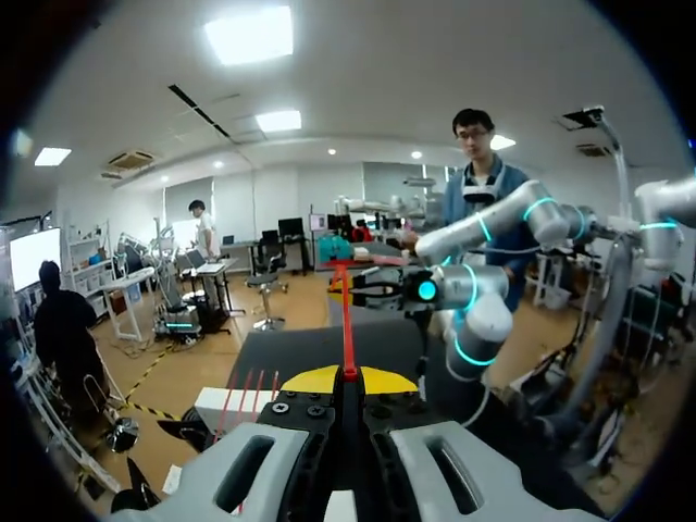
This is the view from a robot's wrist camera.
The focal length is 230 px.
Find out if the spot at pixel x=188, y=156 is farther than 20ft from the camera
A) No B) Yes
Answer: A
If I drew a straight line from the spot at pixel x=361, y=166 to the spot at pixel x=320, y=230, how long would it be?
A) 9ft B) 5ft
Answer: B
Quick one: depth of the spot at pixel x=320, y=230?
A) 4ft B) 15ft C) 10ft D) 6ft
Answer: B
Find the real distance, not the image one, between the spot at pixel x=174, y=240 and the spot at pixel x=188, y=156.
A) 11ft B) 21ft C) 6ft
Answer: C
